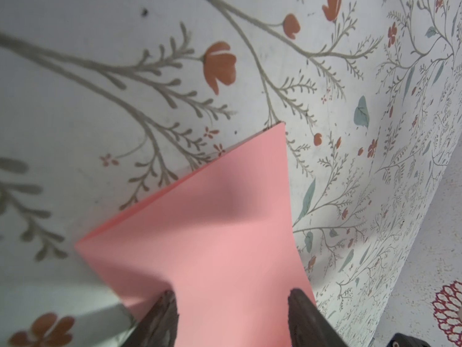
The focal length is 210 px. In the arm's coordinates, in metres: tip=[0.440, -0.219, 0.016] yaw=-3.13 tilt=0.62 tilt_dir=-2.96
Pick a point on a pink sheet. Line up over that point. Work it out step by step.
Pink sheet: at (212, 240)
Where the gripper would land: (212, 276)
Gap right in the image ~ 0.001 m
Gap up in the image ~ 0.021 m
Image right, in the arm's axes = (cos(yaw), sin(yaw)) = (cos(-3.13), sin(-3.13)) = (-1.000, -0.012)
Image up, in the arm's axes = (-sin(yaw), cos(yaw)) = (0.012, -1.000)
Move = gap right * image right + gap up * image up = 0.001 * (-1.000, -0.012) + 0.021 * (0.012, -1.000) = (-0.001, -0.021) m
Target = tip + move = (0.440, -0.219) + (-0.001, -0.021) = (0.439, -0.240) m
Distance to move = sqrt((-0.001)**2 + (-0.021)**2) = 0.021 m
Lined up before moving (within 0.02 m)? 0.021 >= 0.02, so no
